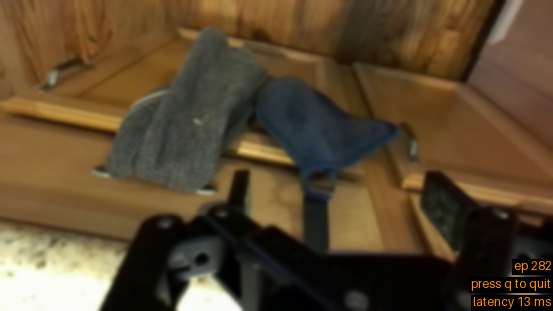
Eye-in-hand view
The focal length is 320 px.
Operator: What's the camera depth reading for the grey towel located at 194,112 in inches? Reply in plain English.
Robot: It's roughly 15 inches from the lens.
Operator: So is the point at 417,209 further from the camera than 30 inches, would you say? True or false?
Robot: false
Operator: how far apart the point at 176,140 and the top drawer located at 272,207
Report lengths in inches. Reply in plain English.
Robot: It comes to 5 inches.
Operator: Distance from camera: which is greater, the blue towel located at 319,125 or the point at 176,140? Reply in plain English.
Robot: the blue towel located at 319,125
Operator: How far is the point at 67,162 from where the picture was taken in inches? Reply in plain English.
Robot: It's about 13 inches away.
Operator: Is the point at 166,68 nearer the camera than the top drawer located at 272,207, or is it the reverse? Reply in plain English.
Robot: the top drawer located at 272,207
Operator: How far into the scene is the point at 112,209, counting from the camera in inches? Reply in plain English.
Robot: Roughly 11 inches.
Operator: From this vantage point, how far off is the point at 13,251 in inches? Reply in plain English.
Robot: The camera is 9 inches from the point at 13,251.
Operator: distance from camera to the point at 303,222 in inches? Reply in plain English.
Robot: It's roughly 12 inches from the lens.
